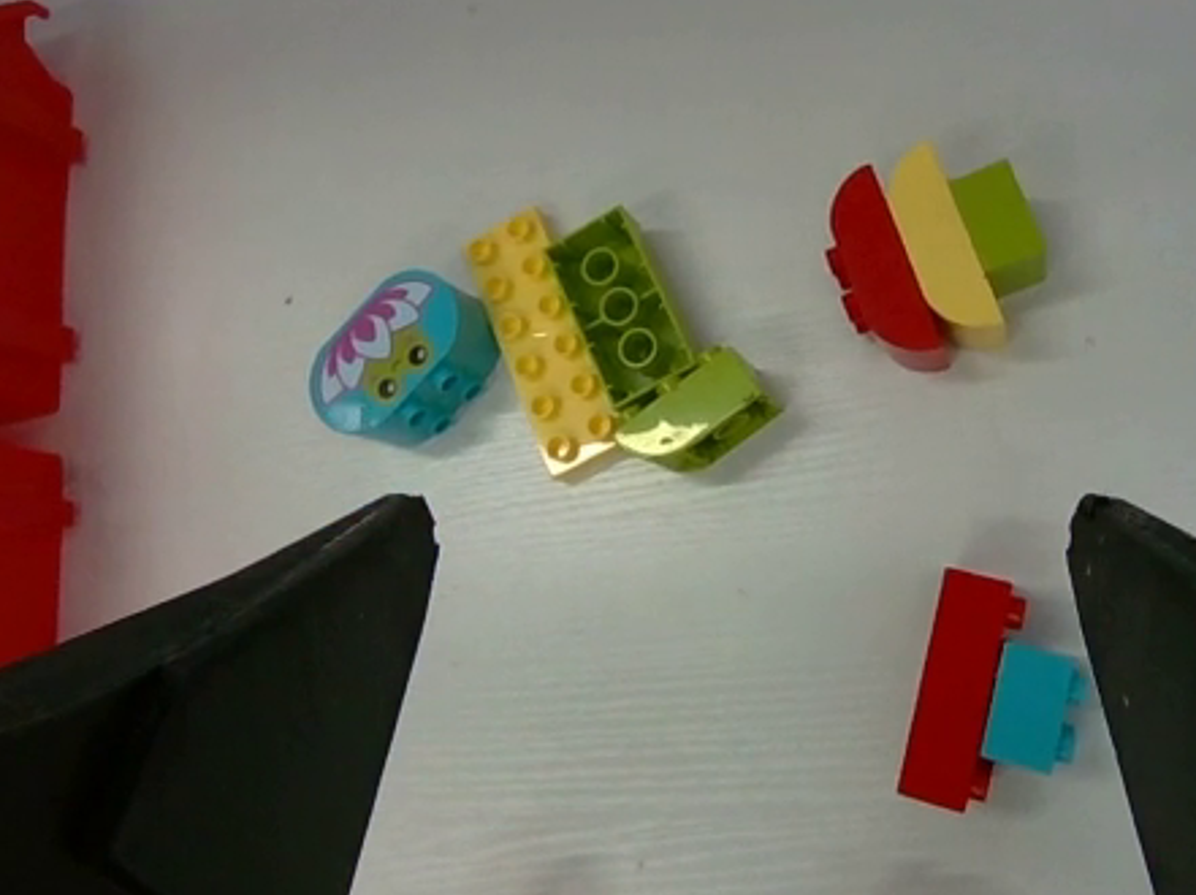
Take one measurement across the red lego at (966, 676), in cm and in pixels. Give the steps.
Actual size ≈ 6.2 cm
Edge pixels: (939, 804), (987, 579)
Size in pixels = √((987 - 939)² + (804 - 579)²) = 230 px
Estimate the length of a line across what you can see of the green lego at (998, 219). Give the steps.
Actual size ≈ 3.8 cm
Edge pixels: (979, 172), (1027, 287)
Size in pixels = √((1027 - 979)² + (287 - 172)²) = 125 px
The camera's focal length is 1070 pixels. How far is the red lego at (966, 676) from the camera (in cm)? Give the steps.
Distance = focal length × actual size / size in pixels = 1070 × 6.2 / 230 = 28.8 cm
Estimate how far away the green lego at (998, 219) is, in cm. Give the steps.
Distance = focal length × actual size / size in pixels = 1070 × 3.8 / 125 = 32.5 cm
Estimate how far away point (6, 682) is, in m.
0.085
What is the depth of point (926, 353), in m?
0.317
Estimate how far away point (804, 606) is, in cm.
33.7
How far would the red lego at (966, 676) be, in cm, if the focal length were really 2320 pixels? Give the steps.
Distance = focal length × actual size / size in pixels = 2320 × 6.2 / 230 = 62.5 cm
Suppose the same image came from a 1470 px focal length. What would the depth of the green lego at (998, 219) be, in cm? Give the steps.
Distance = focal length × actual size / size in pixels = 1470 × 3.8 / 125 = 44.7 cm
